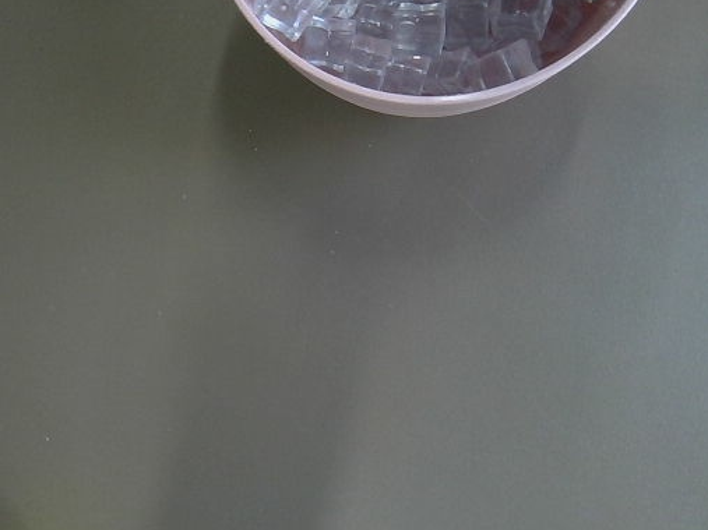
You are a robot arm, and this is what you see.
Estimate depth: the pink ice bowl located at (436, 50).
A: 54 cm
B: 31 cm
B
Depth to point (464, 80), please.
A: 17 cm
B: 31 cm
C: 55 cm
D: 99 cm
B
Work out how far point (291, 251) is from the camera's viewpoint.
A: 36 cm
B: 17 cm
A
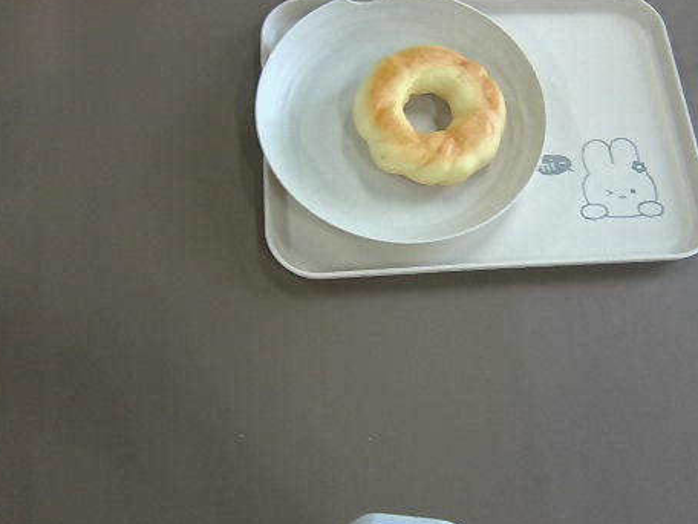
Estimate depth: point (362, 83).
A: 49 cm
B: 8 cm
C: 14 cm
D: 27 cm
A
Depth to the bear drawing located at (613, 180), please.
A: 33 cm
B: 75 cm
C: 50 cm
C
Work out how far point (42, 68) is from the camera's viewpoint.
A: 8 cm
B: 14 cm
C: 51 cm
D: 27 cm
C
